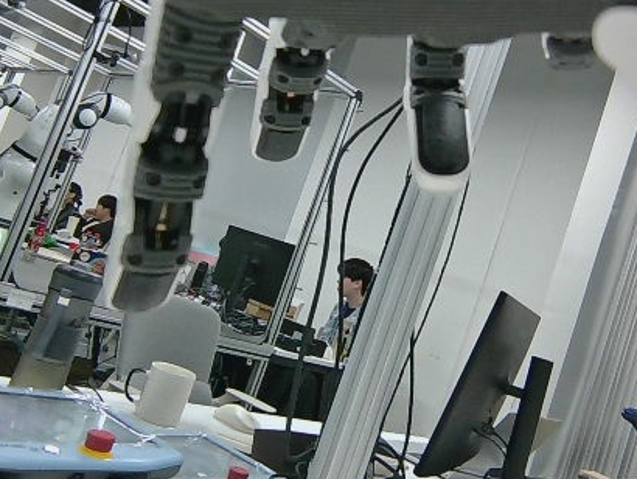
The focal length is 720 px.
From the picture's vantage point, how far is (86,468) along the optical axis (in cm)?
73.8

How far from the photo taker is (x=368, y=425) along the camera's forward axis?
82.1cm

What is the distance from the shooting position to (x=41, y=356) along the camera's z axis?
1.035 meters

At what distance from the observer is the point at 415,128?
21.4 cm

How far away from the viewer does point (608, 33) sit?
80 mm

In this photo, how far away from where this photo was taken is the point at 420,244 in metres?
0.812

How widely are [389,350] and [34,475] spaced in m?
0.375

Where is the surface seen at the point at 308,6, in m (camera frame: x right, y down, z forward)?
(-0.001, -0.030, 0.092)

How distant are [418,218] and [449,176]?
2.012 ft

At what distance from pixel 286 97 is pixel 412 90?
0.125 ft

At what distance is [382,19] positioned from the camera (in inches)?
3.66

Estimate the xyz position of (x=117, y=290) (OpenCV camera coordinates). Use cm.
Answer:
(-4.8, 1.2, 17.6)

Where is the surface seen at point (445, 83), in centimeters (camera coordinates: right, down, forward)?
(3.7, -4.6, 20.8)

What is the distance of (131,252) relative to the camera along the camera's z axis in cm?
17.0

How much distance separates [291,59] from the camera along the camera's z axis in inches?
7.98
